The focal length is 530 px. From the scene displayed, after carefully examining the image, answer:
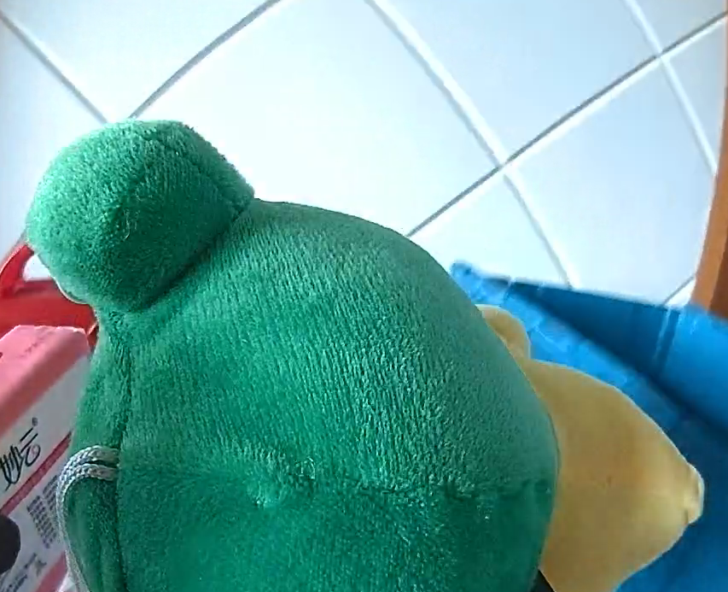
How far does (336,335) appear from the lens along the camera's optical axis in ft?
0.253

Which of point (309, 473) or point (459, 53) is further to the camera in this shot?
point (459, 53)

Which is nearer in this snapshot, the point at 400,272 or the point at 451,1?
the point at 400,272

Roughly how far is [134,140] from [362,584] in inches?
2.99

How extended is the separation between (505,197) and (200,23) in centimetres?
54.9

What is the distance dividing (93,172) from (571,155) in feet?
2.938

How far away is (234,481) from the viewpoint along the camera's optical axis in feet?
0.228

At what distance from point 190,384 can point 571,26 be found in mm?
945

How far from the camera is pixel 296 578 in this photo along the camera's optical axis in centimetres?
6.6

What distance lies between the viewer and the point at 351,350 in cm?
7.6

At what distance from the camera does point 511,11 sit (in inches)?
30.00

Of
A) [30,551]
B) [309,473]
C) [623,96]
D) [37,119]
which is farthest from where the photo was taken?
[623,96]

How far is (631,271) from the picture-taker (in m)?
0.916

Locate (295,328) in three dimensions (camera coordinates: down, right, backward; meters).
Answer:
(0.005, -0.010, -0.077)

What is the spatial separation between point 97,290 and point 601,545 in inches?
5.12

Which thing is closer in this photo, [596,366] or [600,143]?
[596,366]

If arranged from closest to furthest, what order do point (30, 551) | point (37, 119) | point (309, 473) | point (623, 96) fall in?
point (309, 473)
point (30, 551)
point (37, 119)
point (623, 96)

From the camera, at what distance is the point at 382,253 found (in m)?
0.089

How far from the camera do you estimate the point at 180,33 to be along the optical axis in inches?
27.26

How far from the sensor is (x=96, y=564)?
6.7 cm

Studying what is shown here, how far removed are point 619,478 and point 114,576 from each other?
0.391ft

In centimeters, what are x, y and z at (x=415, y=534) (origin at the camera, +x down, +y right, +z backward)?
(3.4, 0.8, -6.9)

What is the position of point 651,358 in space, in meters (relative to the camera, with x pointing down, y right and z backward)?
(0.071, 0.425, -0.691)
